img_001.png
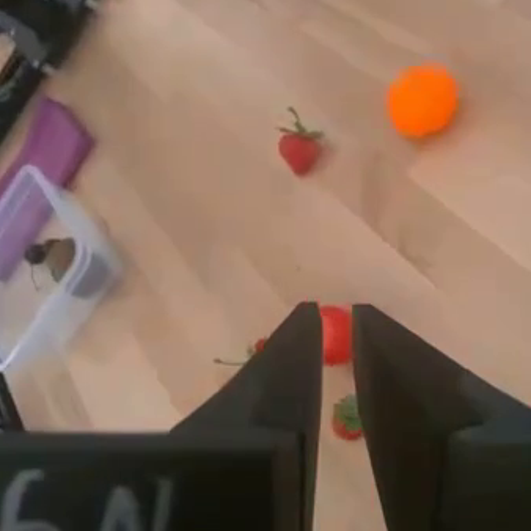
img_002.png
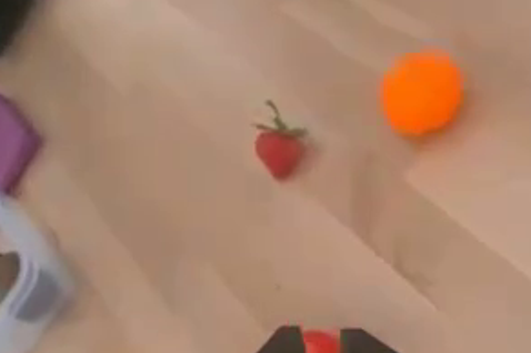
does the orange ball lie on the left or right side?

right

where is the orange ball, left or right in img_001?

right

